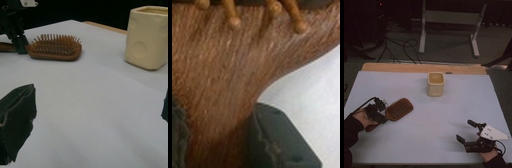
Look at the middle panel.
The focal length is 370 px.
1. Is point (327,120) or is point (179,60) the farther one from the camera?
point (327,120)
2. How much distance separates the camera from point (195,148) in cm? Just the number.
8.4
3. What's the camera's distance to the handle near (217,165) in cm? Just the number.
8.5
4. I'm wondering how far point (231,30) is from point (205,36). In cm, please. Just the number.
0.6
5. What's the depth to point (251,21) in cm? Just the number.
8.7
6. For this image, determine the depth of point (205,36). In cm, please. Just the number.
8.4
